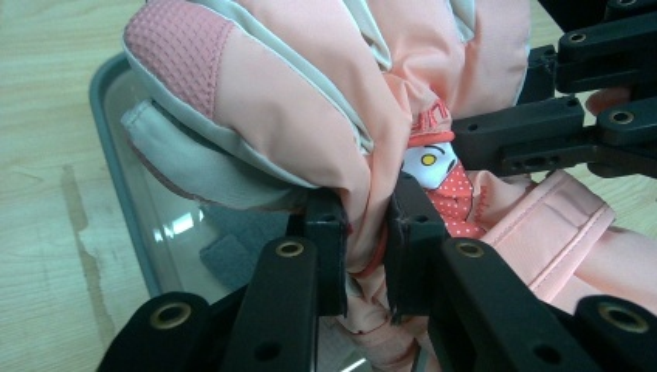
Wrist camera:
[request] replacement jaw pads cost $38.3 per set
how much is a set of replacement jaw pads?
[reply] A set of replacement jaw pads costs $38.3.
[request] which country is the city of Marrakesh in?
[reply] Marrakesh is in Morocco.
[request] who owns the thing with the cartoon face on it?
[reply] can't tell from the photo
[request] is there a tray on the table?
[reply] yes, there is
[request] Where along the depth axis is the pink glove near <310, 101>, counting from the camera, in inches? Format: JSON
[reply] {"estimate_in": 3.0}
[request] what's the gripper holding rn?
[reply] a pink padded glove
